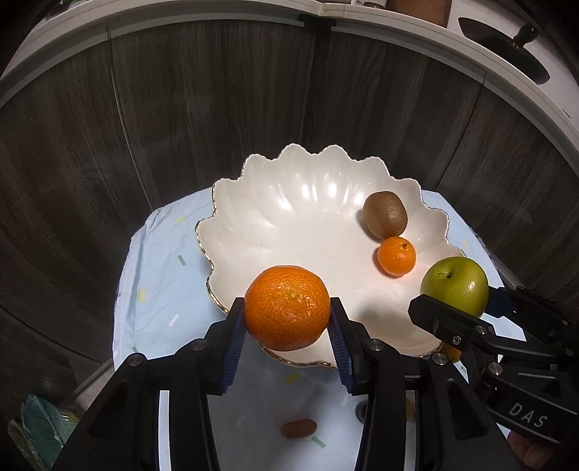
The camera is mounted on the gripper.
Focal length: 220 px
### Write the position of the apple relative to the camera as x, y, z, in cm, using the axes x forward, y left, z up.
(9.6, -9.4, -2.0)

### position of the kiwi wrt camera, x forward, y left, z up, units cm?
(24.5, -11.7, 3.9)

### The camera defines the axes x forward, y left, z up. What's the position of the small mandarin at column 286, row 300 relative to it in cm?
(9.6, 0.0, -2.4)

